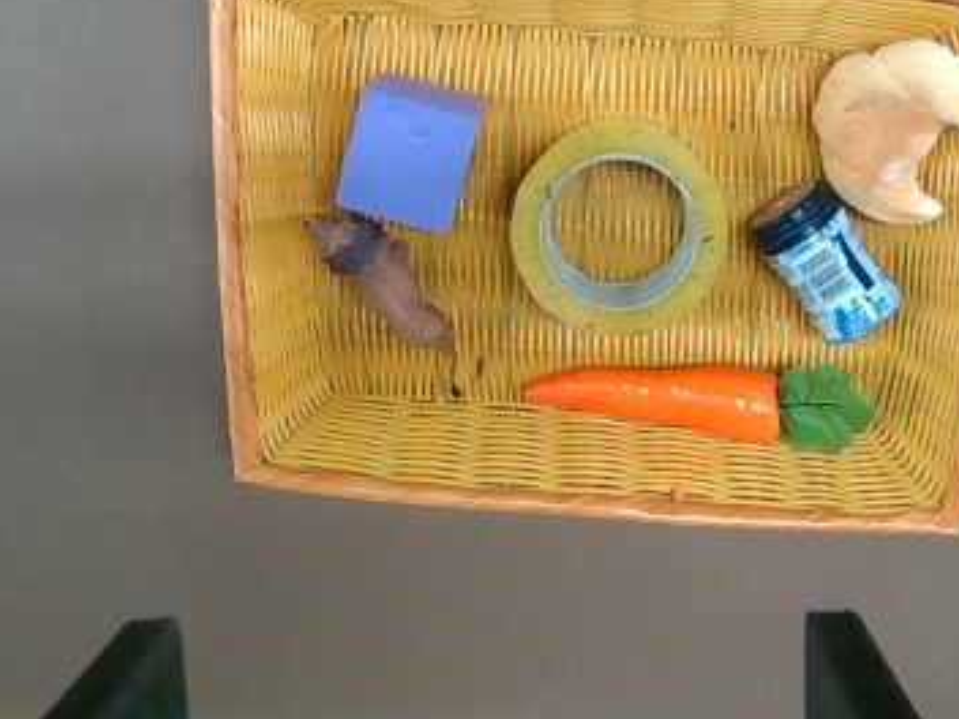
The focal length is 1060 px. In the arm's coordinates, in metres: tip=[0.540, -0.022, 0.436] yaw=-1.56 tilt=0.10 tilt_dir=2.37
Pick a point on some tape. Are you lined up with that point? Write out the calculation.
Tape: pixel (617, 224)
Going straight down, the gripper lands at: (592, 211)
Offset right in the picture ≈ 0.014 m
Offset up in the picture ≈ -0.008 m
Picture right, in the arm's axes = (cos(yaw), sin(yaw)) = (cos(-1.56), sin(-1.56)) = (0.011, -1.000)
Picture up, in the arm's axes = (-sin(yaw), cos(yaw)) = (1.000, 0.011)
Move = offset right * picture right + offset up * picture up = 0.014 * (0.011, -1.000) + (-0.008) * (1.000, 0.011) = (-0.008, -0.014) m
Goal = tip + move = (0.540, -0.022) + (-0.008, -0.014) = (0.532, -0.036) m
Distance to move = sqrt((-0.008)^2 + (-0.014)^2) = 0.016 m
Lined up (within 0.02 m)? 0.016 < 0.02, so yes
